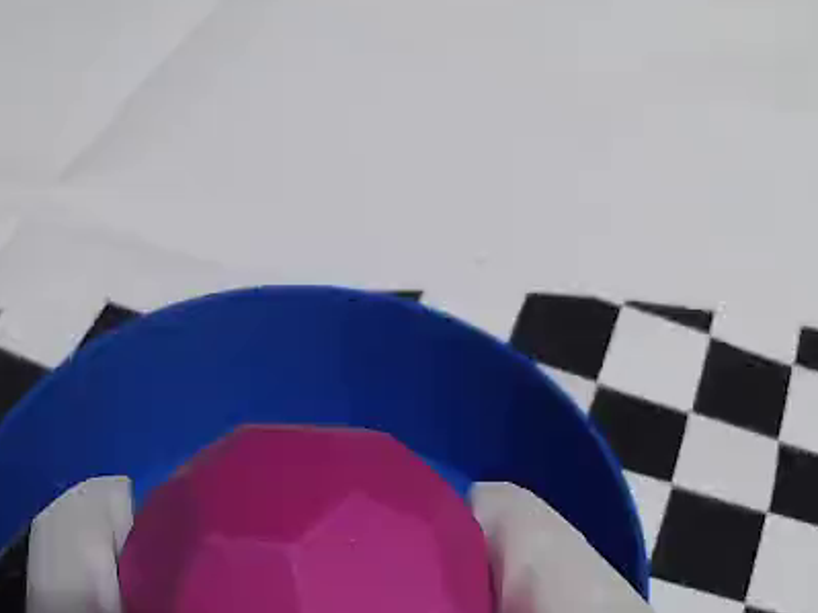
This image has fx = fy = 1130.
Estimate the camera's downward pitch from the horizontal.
around 49°
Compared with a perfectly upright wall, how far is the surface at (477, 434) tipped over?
around 2°
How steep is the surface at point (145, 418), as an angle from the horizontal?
around 89°
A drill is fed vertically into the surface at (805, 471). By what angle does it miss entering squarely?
around 1°
